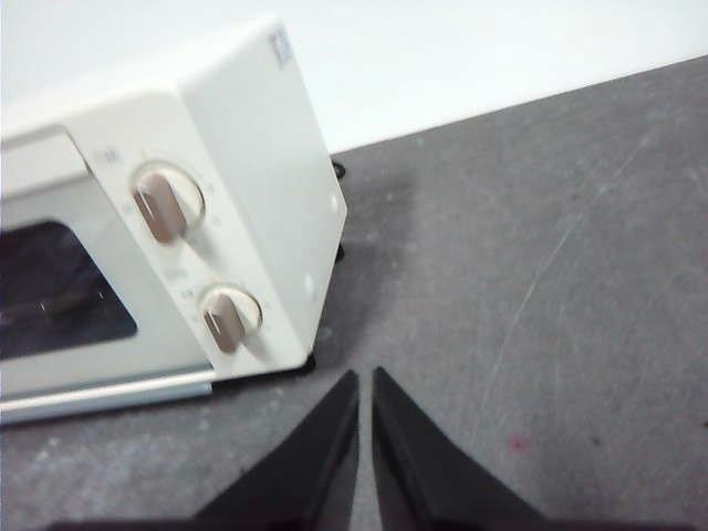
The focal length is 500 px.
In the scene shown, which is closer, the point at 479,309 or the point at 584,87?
the point at 479,309

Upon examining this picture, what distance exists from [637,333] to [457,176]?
29.3 centimetres

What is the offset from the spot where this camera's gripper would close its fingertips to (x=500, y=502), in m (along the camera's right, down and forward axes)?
(0.018, 0.003, -0.055)

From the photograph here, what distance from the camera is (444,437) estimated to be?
0.284 ft

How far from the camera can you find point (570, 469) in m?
0.24

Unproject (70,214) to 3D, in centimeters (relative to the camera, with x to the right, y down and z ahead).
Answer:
(-15.7, -2.7, 27.0)

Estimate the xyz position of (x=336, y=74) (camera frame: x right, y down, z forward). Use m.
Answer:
(-0.035, -0.253, 0.666)

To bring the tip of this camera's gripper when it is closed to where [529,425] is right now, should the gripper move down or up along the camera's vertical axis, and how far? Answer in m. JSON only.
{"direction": "down", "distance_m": 0.056}

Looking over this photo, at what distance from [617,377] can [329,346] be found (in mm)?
188

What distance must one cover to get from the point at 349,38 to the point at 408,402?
0.63m

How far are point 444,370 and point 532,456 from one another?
0.256 ft

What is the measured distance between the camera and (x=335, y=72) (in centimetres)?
66.4

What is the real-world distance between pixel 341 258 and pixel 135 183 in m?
0.24

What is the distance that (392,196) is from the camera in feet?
1.81

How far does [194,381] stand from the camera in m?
0.33

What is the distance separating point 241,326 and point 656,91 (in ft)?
1.81

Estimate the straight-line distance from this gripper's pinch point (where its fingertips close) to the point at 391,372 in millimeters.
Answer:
208

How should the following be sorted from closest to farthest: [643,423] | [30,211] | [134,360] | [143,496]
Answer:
[643,423], [30,211], [143,496], [134,360]

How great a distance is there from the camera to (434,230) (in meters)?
0.46

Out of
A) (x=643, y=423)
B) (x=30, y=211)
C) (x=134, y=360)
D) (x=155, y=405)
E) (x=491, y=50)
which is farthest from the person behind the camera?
(x=491, y=50)

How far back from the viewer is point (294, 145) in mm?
359

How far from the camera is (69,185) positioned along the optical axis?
259mm

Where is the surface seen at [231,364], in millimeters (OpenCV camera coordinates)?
(-84, 64, 319)

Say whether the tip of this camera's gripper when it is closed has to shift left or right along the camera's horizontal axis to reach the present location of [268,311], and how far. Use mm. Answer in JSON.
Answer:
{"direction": "left", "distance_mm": 56}

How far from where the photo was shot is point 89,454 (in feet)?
1.13

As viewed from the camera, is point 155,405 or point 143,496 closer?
point 143,496

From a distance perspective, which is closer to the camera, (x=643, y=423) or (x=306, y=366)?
(x=643, y=423)
